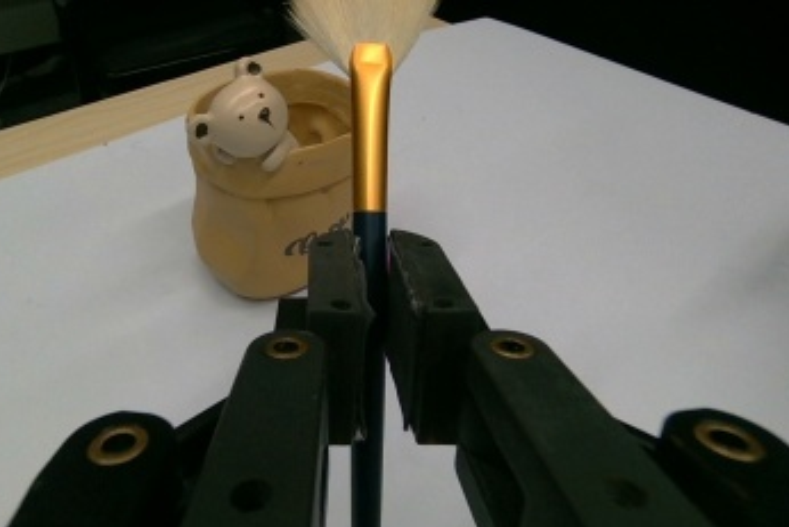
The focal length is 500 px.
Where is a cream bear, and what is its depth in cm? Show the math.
Position in the image: (242, 126)
Edges: (218, 95), (286, 156)
Size in the image = sqrt((286 - 218)**2 + (156 - 95)**2) = 91 px
True size ~ 3.1 cm
Depth = focal length * true size / size in the image = 500 * 3.1 / 91 = 17.0 cm
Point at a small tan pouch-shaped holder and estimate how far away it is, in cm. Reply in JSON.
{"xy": [265, 211], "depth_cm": 19.5}
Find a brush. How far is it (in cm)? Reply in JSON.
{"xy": [365, 30], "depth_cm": 9.6}
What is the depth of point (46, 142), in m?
0.359
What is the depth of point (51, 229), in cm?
26.5
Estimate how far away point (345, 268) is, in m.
0.082
